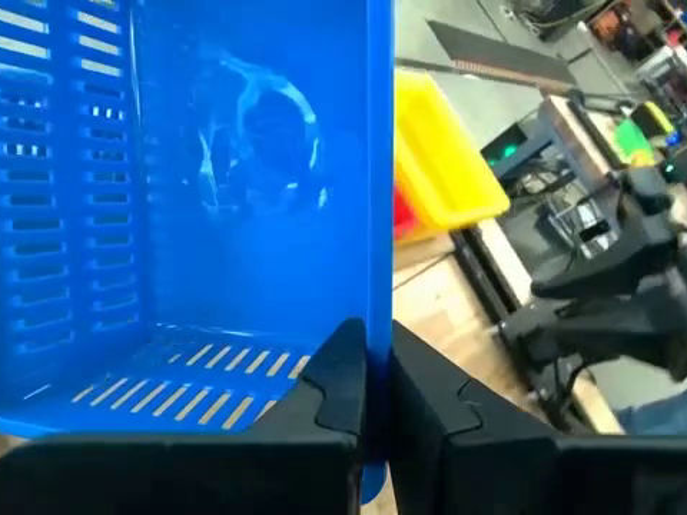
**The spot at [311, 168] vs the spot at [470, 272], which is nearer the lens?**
The spot at [311, 168].

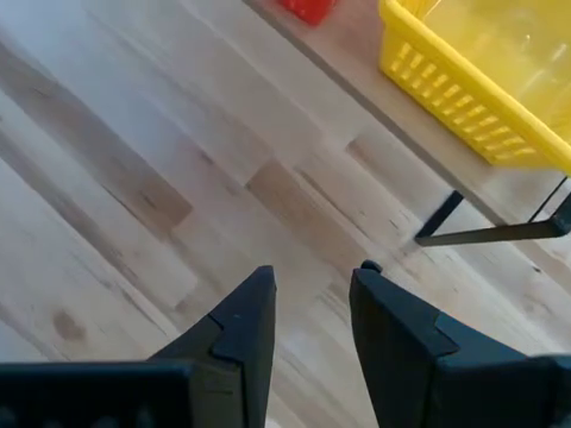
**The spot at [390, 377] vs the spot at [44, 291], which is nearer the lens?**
The spot at [390, 377].

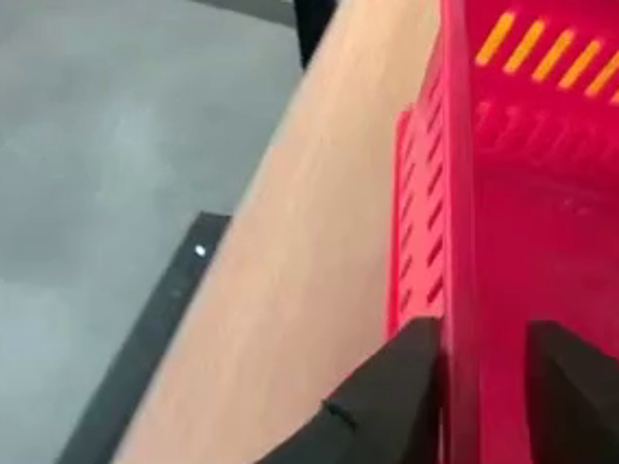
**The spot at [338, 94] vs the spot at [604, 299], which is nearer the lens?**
The spot at [604, 299].

